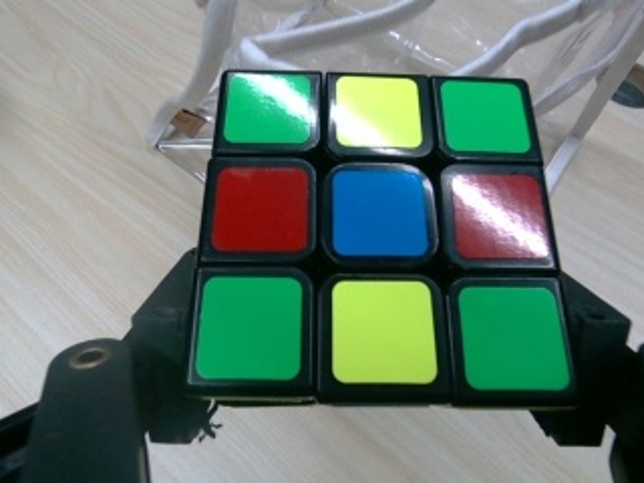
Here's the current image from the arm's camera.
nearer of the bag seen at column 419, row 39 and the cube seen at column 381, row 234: the cube
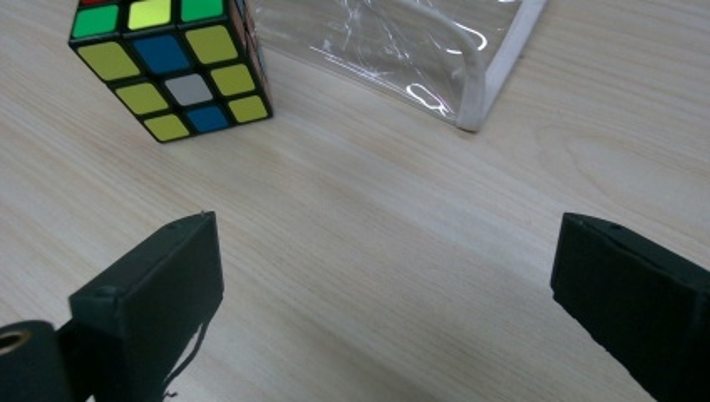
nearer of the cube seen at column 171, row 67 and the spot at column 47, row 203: the cube seen at column 171, row 67
